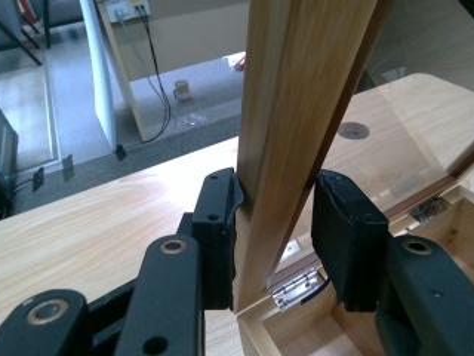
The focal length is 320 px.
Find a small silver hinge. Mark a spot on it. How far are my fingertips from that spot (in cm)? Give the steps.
Where the fingertips would meet: pixel (274, 199), depth ≈ 11.4 cm
Small silver hinge: pixel (302, 285), depth ≈ 22.6 cm
Forward = object depth - fingertip depth = 22.6 - 11.4 = 11.2 cm
Right of the fingertips ≈ 2.9 cm
Down from the fingertips ≈ 6.8 cm
Distance = √(forward² + right² + down²) = √(11.2² + 2.9² + 6.8²) = 13.4 cm
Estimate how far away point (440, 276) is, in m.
0.06
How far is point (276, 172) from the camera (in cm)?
8.7
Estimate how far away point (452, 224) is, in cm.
29.1
